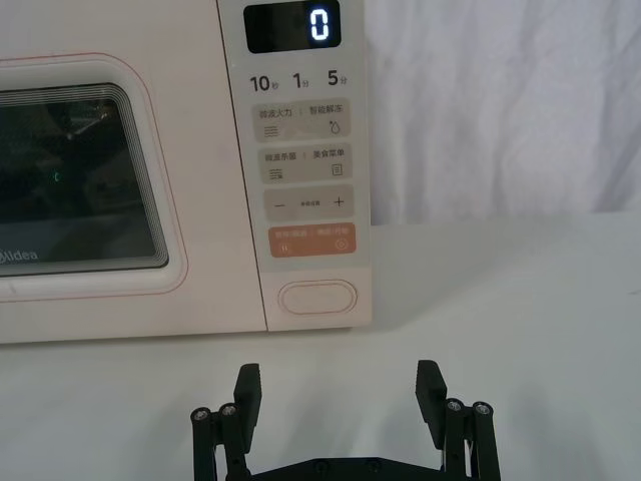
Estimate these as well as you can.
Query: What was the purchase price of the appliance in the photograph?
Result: The purchase price cannot be determined from the photograph.
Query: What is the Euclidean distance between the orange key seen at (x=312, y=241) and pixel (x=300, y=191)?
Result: ~36mm.
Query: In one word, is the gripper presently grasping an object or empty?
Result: Empty
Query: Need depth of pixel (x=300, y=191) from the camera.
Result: ~257mm.
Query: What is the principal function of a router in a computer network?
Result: A router forwards data packets between different computer networks.
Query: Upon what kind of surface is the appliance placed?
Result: It is placed on a plain, smooth, white surface.
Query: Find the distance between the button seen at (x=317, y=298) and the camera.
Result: ~292mm.
